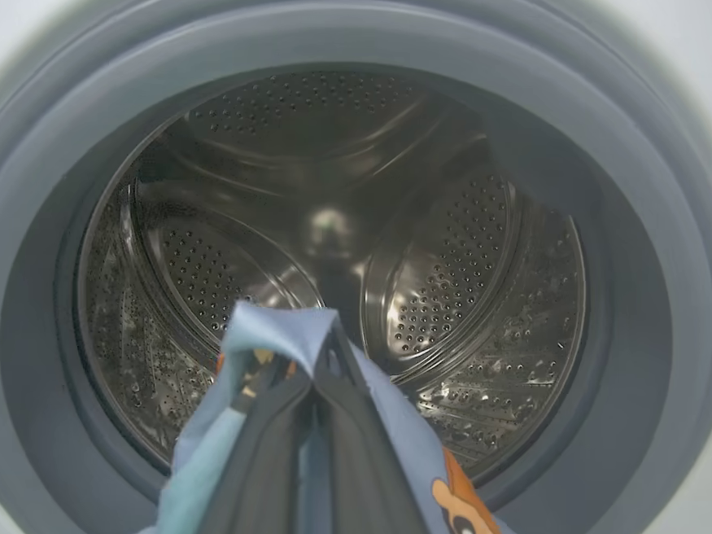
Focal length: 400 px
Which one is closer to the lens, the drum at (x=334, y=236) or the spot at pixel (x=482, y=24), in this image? the spot at pixel (x=482, y=24)
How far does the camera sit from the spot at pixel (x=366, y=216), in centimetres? 50.3 centimetres
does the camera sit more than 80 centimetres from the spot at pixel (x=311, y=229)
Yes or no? no
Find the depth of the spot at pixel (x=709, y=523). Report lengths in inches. 8.4 inches
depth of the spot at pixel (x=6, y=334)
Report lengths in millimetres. 153 millimetres
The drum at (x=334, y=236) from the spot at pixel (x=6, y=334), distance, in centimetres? 37.8 centimetres
